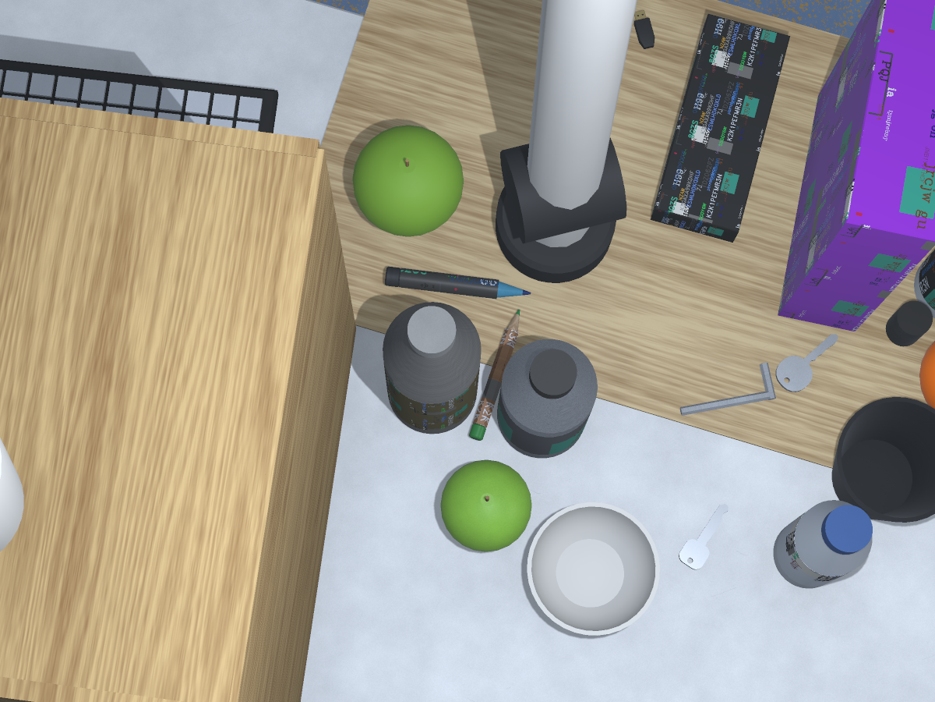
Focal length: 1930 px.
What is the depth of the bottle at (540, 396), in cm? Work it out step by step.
Physical size ~ 6.1 cm
Endpoints: (501, 383), (590, 413)
Size in pixels = sqrt((590 - 501)**2 + (413 - 383)**2) = 94 px
Distance from the camera = focal length * physical size / size in pixels = 1930 * 6.1 / 94 = 125.2 cm
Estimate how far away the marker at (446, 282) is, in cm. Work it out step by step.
Physical size ~ 10.3 cm
Endpoints: (386, 275), (530, 293)
Size in pixels = sqrt((530 - 386)**2 + (293 - 275)**2) = 145 px
Distance from the camera = focal length * physical size / size in pixels = 1930 * 10.3 / 145 = 137.1 cm
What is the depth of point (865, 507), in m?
1.276
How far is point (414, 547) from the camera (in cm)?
134.8
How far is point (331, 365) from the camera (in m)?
1.208
